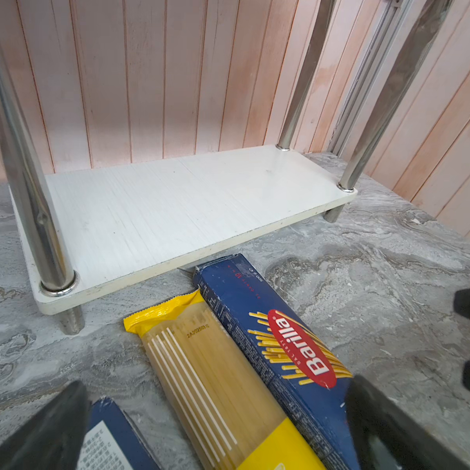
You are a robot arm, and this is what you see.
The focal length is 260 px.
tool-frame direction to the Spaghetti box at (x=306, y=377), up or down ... down
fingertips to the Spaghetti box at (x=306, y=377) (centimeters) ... 17.7
